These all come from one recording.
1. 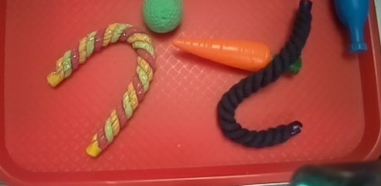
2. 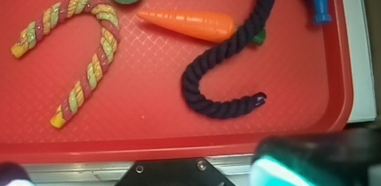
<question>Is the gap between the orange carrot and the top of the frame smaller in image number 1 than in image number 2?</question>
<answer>no</answer>
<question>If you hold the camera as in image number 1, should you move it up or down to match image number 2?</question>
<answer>down</answer>
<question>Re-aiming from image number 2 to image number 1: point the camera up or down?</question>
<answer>up</answer>
